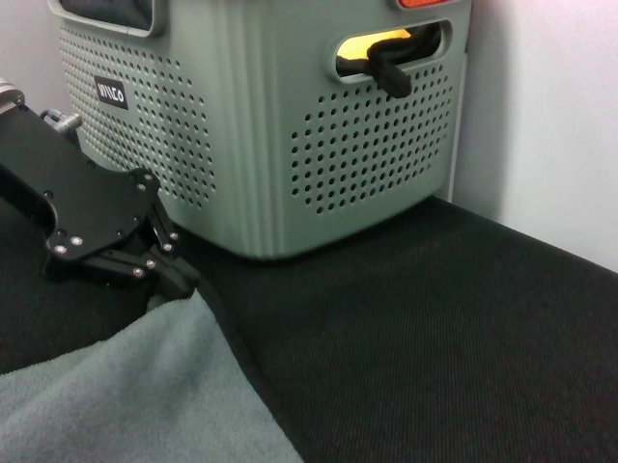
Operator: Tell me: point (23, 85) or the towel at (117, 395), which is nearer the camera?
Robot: The towel at (117, 395)
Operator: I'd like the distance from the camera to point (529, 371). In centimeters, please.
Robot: Approx. 33.0 centimeters
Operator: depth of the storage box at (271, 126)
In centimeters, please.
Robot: Approx. 37.1 centimeters
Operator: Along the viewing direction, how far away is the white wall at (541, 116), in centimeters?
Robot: Approx. 47.7 centimeters
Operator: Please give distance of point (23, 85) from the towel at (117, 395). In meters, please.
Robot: Approx. 0.518 meters
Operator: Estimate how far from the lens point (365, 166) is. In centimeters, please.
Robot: Approx. 43.5 centimeters
